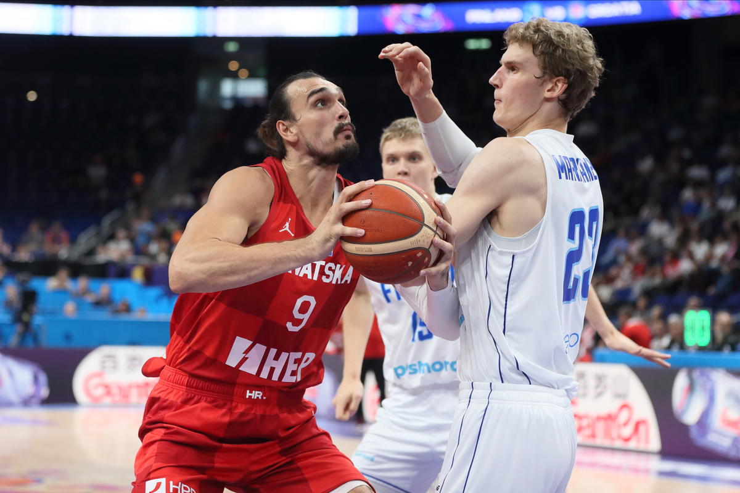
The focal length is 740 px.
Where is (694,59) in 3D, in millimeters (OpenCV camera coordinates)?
(8838, -5104, 20047)

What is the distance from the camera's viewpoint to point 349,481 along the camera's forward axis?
2.93 metres

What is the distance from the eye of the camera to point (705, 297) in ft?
40.3

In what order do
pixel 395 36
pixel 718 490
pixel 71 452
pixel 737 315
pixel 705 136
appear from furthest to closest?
pixel 395 36, pixel 705 136, pixel 737 315, pixel 71 452, pixel 718 490

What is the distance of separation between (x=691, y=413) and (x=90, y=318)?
9.34 m

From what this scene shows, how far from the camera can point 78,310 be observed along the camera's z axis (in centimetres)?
1389

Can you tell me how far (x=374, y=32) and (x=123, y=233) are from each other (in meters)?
8.34

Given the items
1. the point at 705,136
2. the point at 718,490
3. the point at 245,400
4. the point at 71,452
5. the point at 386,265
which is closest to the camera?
the point at 386,265

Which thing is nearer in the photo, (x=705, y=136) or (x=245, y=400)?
(x=245, y=400)

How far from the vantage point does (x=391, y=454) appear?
3.82m

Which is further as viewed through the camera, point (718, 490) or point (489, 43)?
point (489, 43)

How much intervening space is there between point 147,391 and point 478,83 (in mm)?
14376

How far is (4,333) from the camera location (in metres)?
12.5

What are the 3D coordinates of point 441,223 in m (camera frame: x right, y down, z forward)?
(0.23, -0.07, 2.35)

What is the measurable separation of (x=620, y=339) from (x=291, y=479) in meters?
1.64

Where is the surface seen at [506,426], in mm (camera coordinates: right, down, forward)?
(443, 583, 2385)

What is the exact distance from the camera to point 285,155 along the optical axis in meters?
3.32

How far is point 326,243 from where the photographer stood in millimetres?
2510

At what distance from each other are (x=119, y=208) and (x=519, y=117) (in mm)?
18968

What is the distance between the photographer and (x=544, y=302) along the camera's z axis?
2.44 metres

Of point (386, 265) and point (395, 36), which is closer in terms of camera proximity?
point (386, 265)

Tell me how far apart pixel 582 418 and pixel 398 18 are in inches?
528

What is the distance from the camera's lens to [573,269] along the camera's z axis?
254 centimetres
